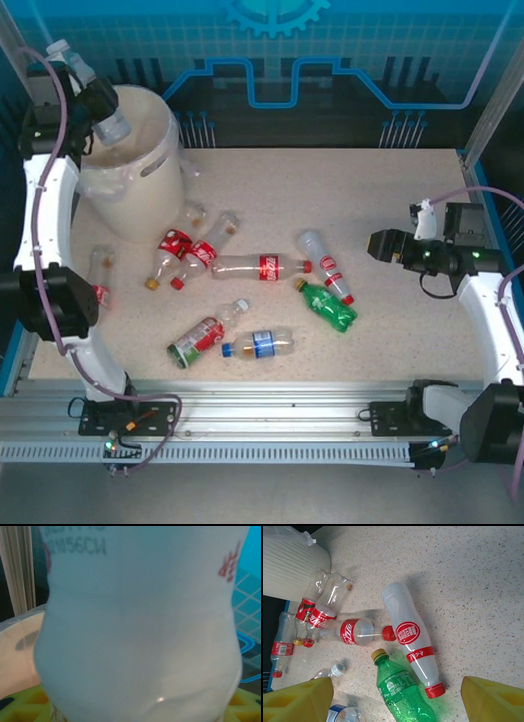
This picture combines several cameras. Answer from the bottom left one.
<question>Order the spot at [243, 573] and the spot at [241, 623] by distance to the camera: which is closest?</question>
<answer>spot at [243, 573]</answer>
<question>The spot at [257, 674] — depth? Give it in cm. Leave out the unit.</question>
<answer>43.7</answer>
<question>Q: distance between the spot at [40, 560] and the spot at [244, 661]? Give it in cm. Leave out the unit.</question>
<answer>54.9</answer>
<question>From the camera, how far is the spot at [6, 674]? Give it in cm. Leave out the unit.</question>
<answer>19.3</answer>
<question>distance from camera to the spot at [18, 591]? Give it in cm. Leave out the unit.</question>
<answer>36.7</answer>
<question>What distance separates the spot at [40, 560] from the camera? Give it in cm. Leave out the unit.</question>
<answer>33.5</answer>
